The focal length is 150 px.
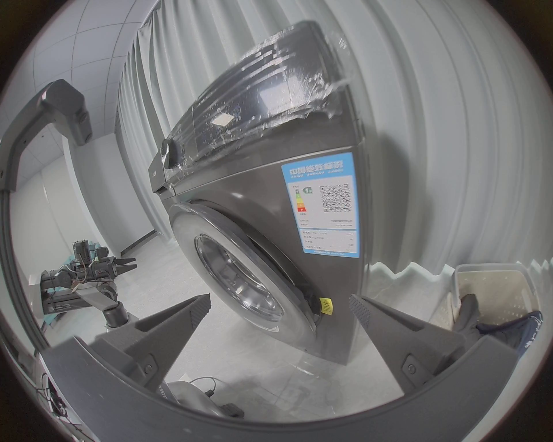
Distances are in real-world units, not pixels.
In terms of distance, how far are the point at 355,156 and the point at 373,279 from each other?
2.782 feet

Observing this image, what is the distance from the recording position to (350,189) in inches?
4.72

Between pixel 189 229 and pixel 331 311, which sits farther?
pixel 189 229

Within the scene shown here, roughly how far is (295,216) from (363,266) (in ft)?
0.328

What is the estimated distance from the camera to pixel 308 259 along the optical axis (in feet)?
0.627

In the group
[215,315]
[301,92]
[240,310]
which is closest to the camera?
[301,92]

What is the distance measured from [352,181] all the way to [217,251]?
1.557ft

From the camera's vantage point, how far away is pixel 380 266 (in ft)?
2.485

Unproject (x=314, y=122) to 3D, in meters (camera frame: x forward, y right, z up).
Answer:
(0.105, 0.031, 0.078)

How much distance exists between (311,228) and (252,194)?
3.25 inches

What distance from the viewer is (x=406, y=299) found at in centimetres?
52.8

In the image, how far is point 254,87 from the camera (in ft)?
0.357

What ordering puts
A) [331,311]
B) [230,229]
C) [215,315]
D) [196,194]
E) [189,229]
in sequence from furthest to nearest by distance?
[215,315] → [189,229] → [196,194] → [331,311] → [230,229]

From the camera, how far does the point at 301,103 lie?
9.4 centimetres

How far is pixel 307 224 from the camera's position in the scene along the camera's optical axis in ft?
0.532

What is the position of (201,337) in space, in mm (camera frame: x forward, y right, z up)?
(660, -424, -660)

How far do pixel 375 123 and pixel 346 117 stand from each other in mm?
606

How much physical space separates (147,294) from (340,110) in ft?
5.925

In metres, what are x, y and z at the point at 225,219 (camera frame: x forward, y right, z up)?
(0.212, -0.074, 0.003)

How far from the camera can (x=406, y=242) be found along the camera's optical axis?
0.585 m

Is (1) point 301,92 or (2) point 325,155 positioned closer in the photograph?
(1) point 301,92

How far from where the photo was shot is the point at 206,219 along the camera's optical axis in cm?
20.0

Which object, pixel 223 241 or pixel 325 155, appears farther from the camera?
pixel 223 241
